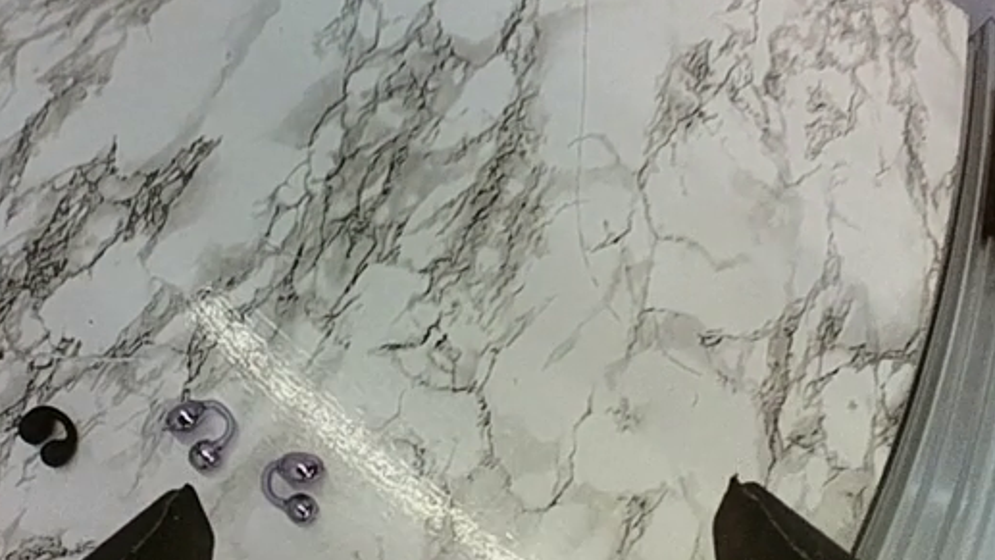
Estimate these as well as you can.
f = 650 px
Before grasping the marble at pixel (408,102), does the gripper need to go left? Yes
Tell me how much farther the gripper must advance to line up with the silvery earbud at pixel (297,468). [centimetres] Around 10.8cm
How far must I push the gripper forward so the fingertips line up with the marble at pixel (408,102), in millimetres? Around 265mm
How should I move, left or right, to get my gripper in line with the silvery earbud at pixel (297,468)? Left
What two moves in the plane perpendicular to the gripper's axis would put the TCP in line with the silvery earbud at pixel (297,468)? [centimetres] 6.4cm left and 11.0cm down
